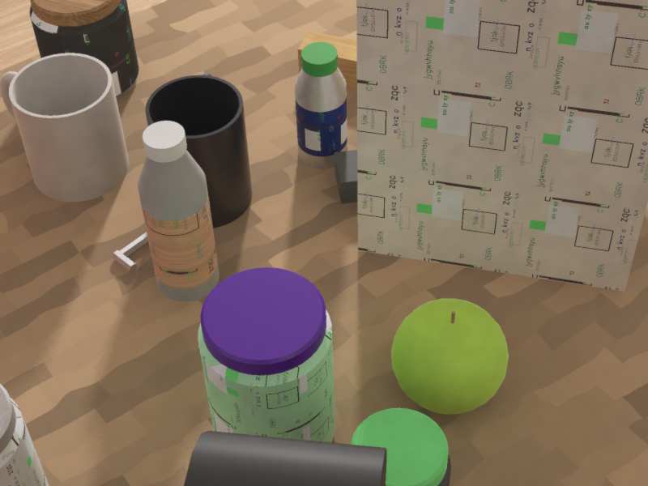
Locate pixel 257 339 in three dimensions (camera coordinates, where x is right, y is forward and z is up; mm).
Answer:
(-41, 707, -60)

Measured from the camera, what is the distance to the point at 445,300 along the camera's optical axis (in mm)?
806

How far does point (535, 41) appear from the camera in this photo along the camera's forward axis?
0.747 meters

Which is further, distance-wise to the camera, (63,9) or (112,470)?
(63,9)

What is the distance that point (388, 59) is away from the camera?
0.786 meters

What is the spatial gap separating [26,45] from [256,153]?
5.480 feet

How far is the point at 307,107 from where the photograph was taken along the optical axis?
0.956m

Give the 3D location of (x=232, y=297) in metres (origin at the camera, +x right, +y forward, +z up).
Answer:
(-0.058, 0.731, -0.035)

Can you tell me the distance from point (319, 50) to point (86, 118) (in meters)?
0.199

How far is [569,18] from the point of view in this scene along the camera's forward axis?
729 mm

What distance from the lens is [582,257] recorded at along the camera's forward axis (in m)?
0.881

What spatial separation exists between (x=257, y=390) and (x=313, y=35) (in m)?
0.473

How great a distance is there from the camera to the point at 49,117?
3.004 feet

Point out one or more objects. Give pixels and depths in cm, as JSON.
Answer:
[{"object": "mug", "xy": [73, 140], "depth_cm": 93.4}, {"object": "jar", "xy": [268, 356], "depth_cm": 69.7}]

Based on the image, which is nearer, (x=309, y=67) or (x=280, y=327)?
(x=280, y=327)

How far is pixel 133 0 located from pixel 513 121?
1.990 m

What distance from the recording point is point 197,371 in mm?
856

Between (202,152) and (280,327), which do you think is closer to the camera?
(280,327)
